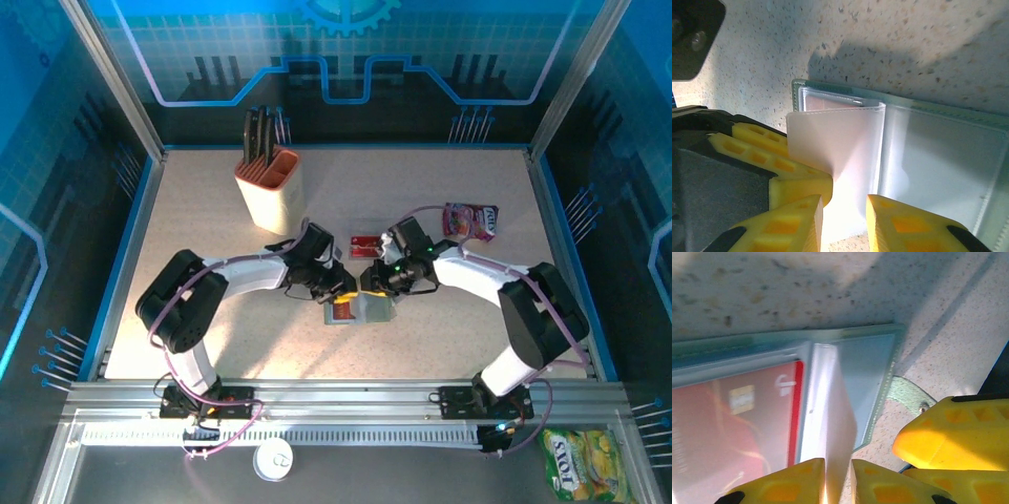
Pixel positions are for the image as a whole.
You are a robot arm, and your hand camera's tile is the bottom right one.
Along its own axes, the gripper should go toward the red card seen at 732,424 by 1.5 inches left and 1.0 inches up.
